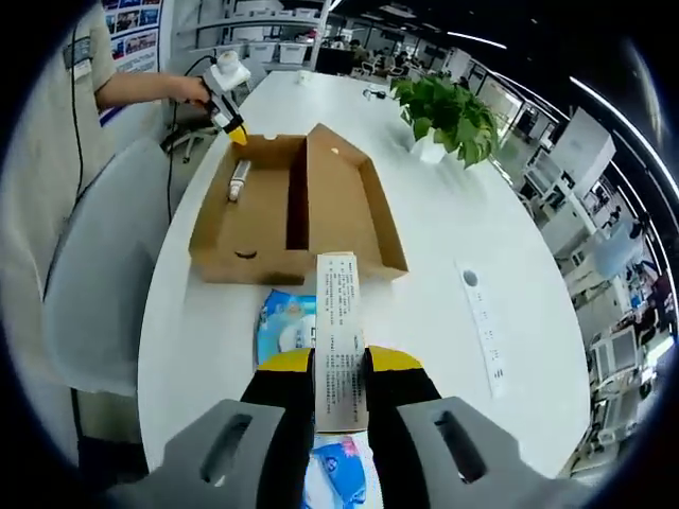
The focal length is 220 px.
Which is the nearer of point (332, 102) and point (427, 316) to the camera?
point (427, 316)

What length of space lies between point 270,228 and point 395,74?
244.62 inches

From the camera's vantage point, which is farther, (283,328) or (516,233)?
(516,233)

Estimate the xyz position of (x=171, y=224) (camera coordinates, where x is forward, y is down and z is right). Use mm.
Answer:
(335, -50, -322)

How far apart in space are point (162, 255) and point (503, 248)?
0.786m

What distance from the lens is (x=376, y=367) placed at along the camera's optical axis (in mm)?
87

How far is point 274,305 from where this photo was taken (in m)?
0.263

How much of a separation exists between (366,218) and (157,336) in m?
0.408

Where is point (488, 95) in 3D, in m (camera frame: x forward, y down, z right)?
(3.883, -4.131, 3.944)

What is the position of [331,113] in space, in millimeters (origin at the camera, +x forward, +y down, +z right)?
(740, -523, -34)

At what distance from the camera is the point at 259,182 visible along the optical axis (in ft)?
1.420

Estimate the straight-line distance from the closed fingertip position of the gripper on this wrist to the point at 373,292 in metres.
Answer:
0.226

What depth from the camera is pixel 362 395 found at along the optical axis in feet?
0.307

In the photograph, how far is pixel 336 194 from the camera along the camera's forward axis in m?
0.378

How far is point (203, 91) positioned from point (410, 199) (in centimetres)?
50.8

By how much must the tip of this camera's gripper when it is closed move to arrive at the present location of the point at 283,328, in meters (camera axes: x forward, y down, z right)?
(0.124, 0.038, -0.079)

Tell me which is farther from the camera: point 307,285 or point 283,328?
point 307,285

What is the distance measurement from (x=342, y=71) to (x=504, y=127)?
15.299ft

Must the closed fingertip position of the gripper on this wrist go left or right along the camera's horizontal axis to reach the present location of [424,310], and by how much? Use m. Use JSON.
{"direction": "right", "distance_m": 0.130}

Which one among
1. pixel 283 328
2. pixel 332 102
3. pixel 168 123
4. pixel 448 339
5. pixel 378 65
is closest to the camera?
pixel 283 328

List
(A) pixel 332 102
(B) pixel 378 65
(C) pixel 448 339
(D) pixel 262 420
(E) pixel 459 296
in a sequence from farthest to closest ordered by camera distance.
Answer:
(B) pixel 378 65 → (A) pixel 332 102 → (E) pixel 459 296 → (C) pixel 448 339 → (D) pixel 262 420

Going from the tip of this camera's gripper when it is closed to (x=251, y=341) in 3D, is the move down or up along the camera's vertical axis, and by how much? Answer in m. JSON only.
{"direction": "down", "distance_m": 0.067}

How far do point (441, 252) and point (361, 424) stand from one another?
1.352 feet

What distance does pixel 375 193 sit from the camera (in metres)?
0.433

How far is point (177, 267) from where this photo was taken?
0.965ft

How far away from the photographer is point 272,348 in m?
0.236

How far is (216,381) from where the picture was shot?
0.728 ft
